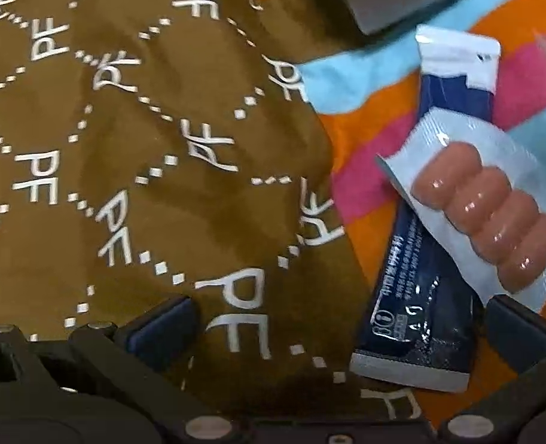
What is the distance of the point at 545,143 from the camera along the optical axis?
0.17 meters

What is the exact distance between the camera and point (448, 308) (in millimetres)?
161

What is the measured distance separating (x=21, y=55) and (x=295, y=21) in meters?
0.19

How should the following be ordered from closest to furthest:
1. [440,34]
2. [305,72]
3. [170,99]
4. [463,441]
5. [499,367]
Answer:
[463,441]
[499,367]
[440,34]
[170,99]
[305,72]

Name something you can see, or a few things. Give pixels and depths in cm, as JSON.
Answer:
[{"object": "brown cloth", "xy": [55, 150], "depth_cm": 22.6}, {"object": "dark blue sachet", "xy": [420, 306], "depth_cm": 16.4}]

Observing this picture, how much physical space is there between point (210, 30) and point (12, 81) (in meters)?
0.13

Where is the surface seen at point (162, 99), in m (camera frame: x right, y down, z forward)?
(-0.061, -0.065, 0.230)

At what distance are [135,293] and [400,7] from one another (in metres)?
0.21

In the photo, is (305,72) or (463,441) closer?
(463,441)

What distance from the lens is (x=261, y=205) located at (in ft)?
0.65

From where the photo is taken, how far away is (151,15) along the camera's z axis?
0.24 m

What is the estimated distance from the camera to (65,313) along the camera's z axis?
18.4cm

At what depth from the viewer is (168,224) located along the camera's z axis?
0.18m

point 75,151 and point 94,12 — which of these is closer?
point 75,151

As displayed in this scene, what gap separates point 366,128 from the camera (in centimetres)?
23.3

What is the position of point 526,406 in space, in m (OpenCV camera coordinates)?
(0.040, 0.031, 0.060)

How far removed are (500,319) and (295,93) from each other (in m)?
0.18

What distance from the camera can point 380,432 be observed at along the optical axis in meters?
0.06
